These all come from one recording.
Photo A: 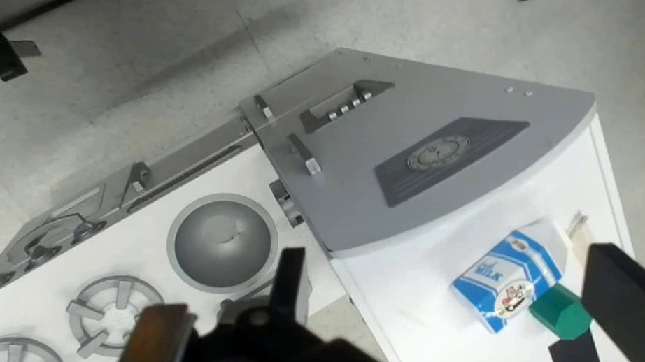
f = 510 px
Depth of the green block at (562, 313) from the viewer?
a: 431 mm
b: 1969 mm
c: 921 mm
a: 431 mm
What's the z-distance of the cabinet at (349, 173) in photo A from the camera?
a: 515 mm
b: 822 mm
a: 515 mm
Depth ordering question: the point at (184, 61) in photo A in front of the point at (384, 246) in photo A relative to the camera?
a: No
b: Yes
a: No
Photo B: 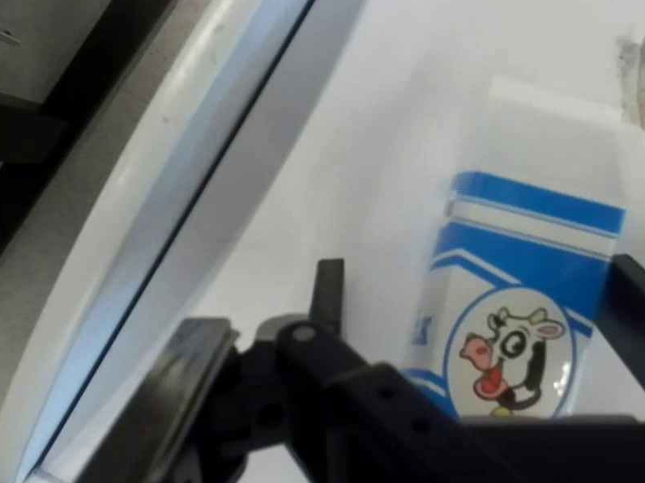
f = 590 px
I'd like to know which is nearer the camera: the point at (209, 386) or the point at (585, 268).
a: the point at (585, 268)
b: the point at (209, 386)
b: the point at (209, 386)
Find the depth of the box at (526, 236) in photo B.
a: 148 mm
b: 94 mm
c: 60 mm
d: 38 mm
a: 148 mm
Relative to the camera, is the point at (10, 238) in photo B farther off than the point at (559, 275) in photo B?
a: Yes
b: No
a: Yes
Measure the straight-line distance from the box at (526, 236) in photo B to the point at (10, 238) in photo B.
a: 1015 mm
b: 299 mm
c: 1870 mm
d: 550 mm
a: 1015 mm
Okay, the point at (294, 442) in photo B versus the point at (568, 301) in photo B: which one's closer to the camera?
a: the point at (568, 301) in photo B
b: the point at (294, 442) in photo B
b: the point at (294, 442) in photo B
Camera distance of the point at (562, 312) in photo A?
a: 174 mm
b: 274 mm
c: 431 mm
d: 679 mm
c: 431 mm
